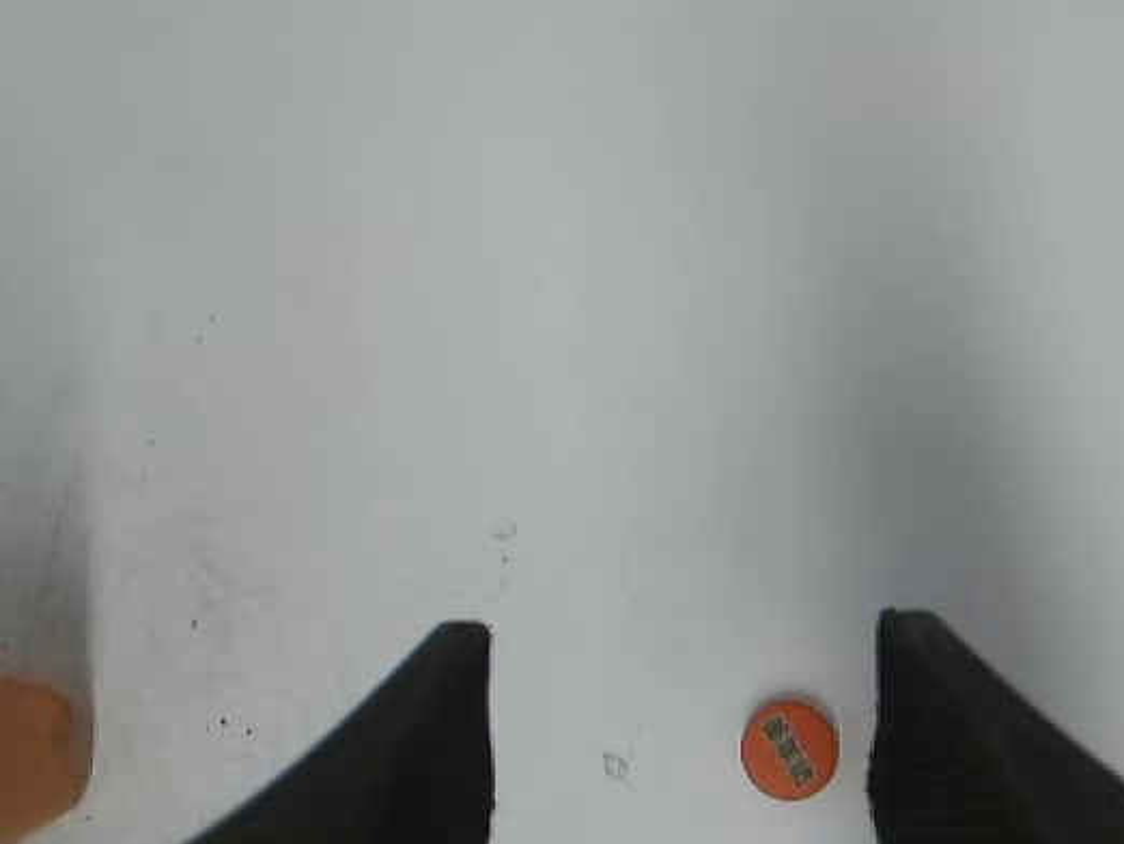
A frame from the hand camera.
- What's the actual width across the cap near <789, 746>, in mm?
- 29 mm
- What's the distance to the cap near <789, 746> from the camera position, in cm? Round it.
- 31 cm
